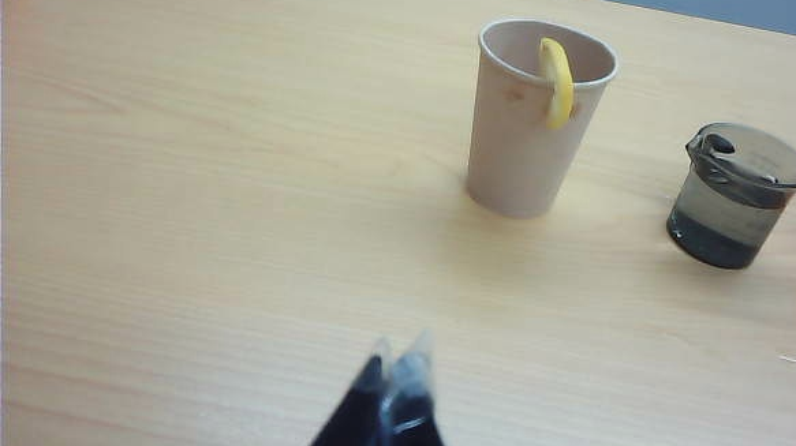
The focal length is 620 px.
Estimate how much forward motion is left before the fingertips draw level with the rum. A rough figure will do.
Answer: 20 cm
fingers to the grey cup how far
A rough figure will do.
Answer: 27 cm
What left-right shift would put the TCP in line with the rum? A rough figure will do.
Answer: right: 15 cm
